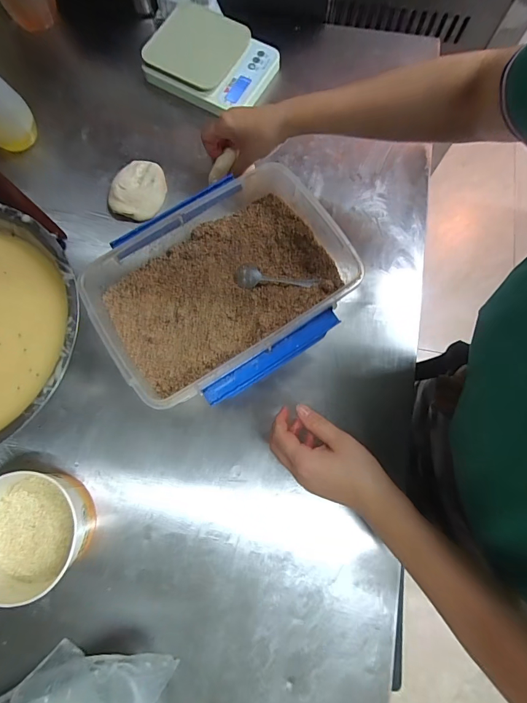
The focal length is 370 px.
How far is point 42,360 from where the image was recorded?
0.44 meters

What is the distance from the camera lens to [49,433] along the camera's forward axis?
0.49 m

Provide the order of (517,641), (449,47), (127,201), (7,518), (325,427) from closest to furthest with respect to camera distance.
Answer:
(517,641) → (325,427) → (7,518) → (127,201) → (449,47)

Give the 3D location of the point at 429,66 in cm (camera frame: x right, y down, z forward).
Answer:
(17.0, -29.5, 37.9)

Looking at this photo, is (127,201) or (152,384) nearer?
(152,384)

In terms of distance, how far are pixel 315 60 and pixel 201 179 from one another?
31.3cm

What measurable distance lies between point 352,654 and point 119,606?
28.1 cm

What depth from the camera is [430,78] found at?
1.260 feet

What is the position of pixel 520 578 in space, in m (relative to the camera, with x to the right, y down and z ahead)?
(0.213, 0.188, 0.312)

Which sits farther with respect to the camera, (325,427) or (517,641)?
(325,427)

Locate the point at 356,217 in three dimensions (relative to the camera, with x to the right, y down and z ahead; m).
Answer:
(0.140, -0.203, 0.555)

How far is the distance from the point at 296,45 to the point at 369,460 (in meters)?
0.71

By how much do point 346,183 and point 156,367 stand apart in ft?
1.30

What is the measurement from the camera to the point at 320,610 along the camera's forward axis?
43.8 centimetres

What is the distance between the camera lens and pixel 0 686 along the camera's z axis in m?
0.45

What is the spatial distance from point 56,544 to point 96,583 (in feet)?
0.23

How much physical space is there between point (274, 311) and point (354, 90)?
0.857 feet

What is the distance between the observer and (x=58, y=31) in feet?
2.05

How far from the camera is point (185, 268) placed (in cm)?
48.8

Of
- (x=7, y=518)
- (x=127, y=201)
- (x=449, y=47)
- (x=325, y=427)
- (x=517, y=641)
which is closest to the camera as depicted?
(x=517, y=641)

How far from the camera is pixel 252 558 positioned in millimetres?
449

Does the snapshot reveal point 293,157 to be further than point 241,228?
Yes

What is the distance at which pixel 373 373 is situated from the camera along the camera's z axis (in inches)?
19.99
